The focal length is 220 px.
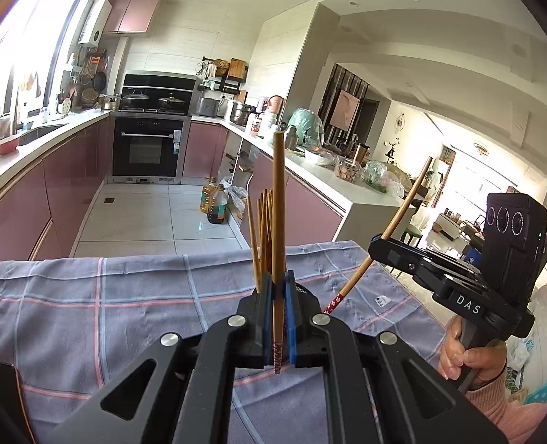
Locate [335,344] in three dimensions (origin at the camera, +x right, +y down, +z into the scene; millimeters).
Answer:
(22, 43, 65)

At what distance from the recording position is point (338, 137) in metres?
3.647

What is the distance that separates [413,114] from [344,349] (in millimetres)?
5750

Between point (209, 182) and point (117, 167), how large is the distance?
3.682 ft

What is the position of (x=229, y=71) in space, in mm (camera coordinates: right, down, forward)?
(-566, -1913, 2244)

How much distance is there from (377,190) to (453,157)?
6.404 metres

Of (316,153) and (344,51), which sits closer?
(316,153)

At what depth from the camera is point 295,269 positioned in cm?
46.0

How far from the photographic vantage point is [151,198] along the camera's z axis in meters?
1.895

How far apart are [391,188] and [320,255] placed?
808 mm

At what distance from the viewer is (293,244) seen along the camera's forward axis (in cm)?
105.8

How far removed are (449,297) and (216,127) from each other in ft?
7.893

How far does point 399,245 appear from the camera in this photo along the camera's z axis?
155mm

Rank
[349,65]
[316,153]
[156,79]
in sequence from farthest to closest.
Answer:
[349,65] > [156,79] > [316,153]

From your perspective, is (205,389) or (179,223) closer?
(205,389)

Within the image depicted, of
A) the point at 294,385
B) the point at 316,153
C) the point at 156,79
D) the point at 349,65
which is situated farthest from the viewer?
the point at 349,65

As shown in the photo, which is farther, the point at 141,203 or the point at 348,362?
the point at 141,203

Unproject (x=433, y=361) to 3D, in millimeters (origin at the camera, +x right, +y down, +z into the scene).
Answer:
(327, 287, 284)

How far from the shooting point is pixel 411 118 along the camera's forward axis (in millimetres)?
4017

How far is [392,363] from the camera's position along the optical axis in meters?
0.052

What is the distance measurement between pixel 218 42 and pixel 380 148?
3779mm

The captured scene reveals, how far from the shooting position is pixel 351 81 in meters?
3.139

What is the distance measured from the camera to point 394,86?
3.127 meters
